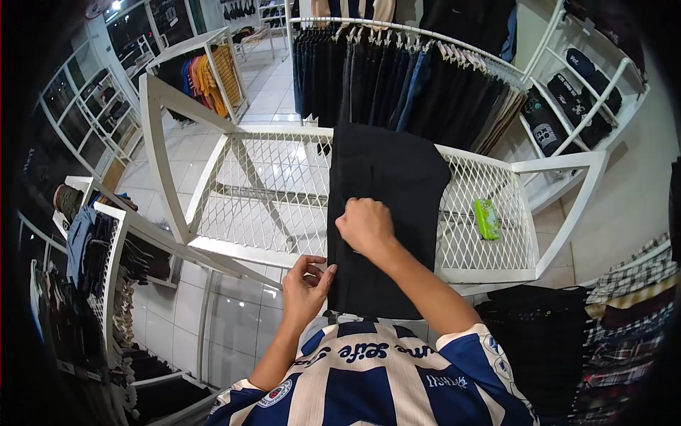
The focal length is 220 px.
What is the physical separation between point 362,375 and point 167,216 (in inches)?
19.51

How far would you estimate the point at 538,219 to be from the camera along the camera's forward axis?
181.3 centimetres

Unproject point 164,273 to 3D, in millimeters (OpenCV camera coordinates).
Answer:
(-1449, 470, 1153)

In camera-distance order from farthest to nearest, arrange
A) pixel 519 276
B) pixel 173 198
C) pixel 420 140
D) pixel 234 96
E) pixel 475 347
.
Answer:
pixel 234 96
pixel 420 140
pixel 519 276
pixel 173 198
pixel 475 347

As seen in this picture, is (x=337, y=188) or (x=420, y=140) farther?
(x=420, y=140)

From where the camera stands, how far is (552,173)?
1.146 meters

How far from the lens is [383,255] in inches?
12.98

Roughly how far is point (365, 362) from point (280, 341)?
15.3 centimetres

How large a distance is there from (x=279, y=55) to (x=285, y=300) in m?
3.922

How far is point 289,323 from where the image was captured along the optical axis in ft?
1.073

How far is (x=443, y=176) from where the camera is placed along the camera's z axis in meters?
0.529

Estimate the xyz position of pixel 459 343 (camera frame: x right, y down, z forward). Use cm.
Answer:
(16.9, 20.9, 27.0)

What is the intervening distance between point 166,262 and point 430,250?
5.837 feet

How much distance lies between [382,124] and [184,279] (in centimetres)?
192.9

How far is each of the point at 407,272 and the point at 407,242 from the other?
0.400ft

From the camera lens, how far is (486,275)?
433 millimetres

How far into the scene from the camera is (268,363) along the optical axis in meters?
0.309

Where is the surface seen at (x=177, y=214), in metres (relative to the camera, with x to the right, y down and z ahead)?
(-0.407, 0.006, 0.384)

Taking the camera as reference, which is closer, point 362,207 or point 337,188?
point 362,207

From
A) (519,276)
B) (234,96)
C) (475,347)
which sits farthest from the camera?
(234,96)

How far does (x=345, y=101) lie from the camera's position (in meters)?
1.237

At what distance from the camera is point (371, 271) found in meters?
0.403

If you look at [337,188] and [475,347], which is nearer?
[475,347]
